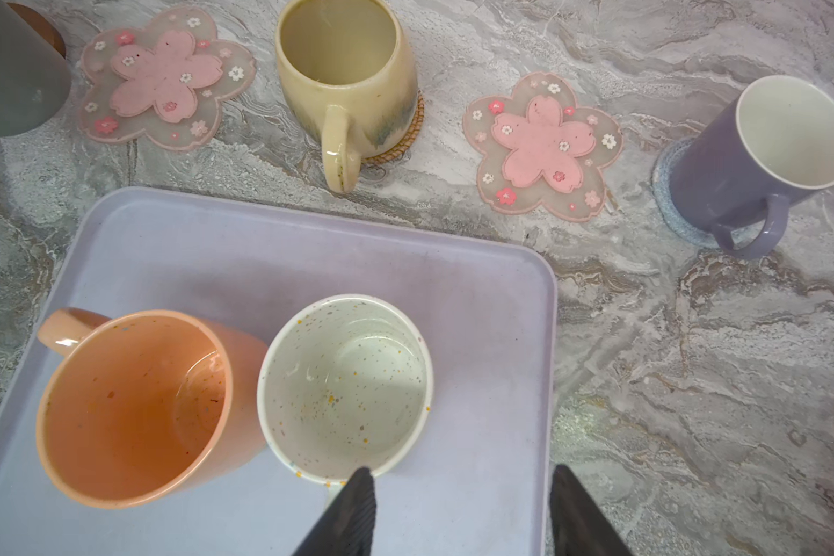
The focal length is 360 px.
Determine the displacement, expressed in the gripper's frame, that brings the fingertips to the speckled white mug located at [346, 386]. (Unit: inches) Using the gripper's own axes, the move from the fingertips to the speckled white mug located at [346, 386] is 3 inches left, 4 inches down and 6 inches forward.
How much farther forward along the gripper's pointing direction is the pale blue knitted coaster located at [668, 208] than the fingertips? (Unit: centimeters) Depth-wise, along the approach, the pale blue knitted coaster located at [668, 208] lies in front of the fingers by 26 centimeters.
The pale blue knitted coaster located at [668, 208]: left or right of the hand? In the photo, the pale blue knitted coaster located at [668, 208] is found to the right of the gripper.
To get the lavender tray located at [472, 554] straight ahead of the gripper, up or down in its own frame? To aim directly at the lavender tray located at [472, 554], the end effector must shift, in its own frame, down.
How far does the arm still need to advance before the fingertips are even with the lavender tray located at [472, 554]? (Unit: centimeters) Along where the gripper points, the separation between its tips and the lavender tray located at [472, 554] is 8 centimeters.
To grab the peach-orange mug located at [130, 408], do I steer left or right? Relative to the gripper, the peach-orange mug located at [130, 408] is on the left.
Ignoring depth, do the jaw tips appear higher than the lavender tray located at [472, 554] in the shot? Yes.
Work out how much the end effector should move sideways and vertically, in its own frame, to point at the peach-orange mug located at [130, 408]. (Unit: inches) The sideways and vertical offset from the gripper's axis to the peach-orange mug located at [130, 408] is 8 inches left and 3 inches down.
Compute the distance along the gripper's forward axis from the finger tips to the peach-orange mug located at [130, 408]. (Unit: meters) The gripper's remaining advance to be level with the peach-orange mug located at [130, 408] is 0.10 meters.
